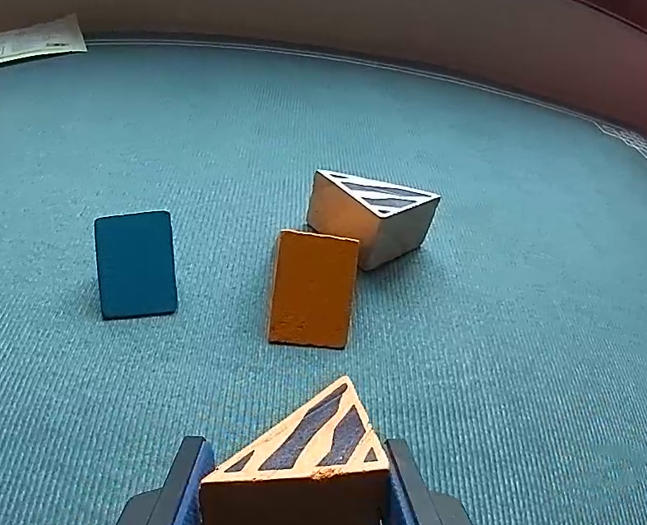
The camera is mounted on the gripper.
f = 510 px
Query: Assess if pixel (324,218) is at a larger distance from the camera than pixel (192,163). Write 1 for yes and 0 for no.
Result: 0
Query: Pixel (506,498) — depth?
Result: 14.9 cm
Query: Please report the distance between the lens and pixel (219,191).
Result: 25.2 cm
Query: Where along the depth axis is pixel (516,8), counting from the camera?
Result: 47.9 cm
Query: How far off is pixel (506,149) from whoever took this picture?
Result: 36.8 cm
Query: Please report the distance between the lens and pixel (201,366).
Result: 16.9 cm
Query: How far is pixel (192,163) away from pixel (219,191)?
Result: 3.2 cm
